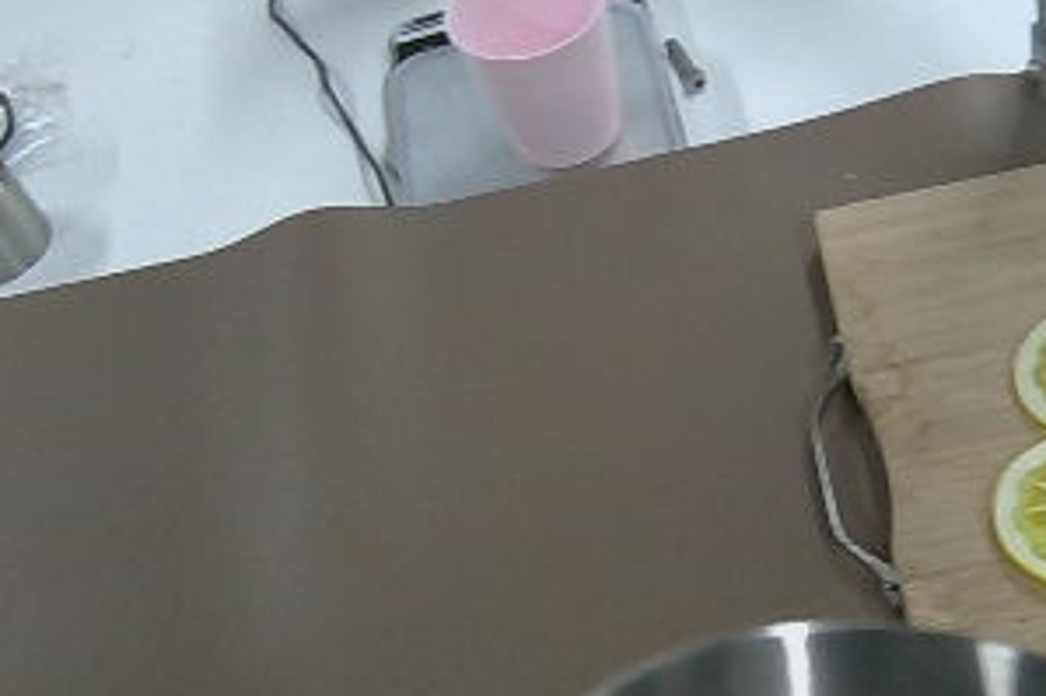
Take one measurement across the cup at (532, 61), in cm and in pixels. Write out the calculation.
True size ≈ 6.2 cm
Edge pixels: (477, 71), (612, 48)
Size in the image = √((612 - 477)² + (71 - 48)²) = 137 px
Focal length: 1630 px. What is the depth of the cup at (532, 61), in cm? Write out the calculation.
Distance from the camera = focal length · true size / size in the image = 1630 · 6.2 / 137 = 73.8 cm
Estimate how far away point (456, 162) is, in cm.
81.8
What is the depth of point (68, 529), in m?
0.636
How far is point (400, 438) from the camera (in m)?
0.633
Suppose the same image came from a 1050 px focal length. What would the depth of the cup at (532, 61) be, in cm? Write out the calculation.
Distance from the camera = focal length · true size / size in the image = 1050 · 6.2 / 137 = 47.5 cm
